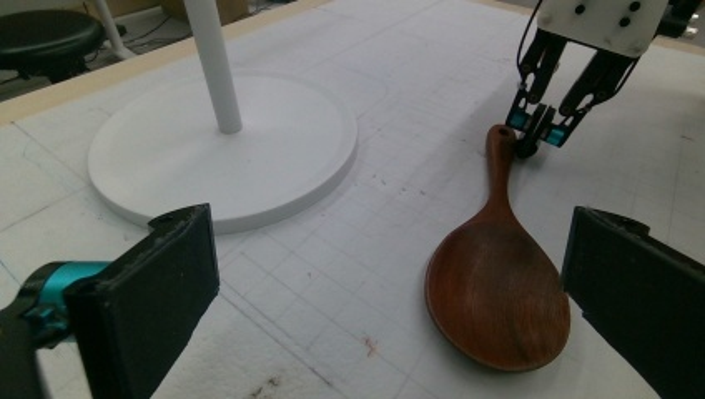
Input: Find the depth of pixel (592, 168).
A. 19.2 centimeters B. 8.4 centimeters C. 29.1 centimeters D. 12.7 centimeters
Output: C. 29.1 centimeters
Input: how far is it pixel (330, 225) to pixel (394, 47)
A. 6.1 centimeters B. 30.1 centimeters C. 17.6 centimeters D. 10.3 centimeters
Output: B. 30.1 centimeters
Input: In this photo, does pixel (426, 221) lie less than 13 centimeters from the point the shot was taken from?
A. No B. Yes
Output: A. No
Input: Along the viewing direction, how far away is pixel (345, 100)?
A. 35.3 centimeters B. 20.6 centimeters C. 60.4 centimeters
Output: A. 35.3 centimeters
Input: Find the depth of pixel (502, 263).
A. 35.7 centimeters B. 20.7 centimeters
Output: B. 20.7 centimeters
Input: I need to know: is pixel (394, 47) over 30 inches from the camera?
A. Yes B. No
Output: B. No
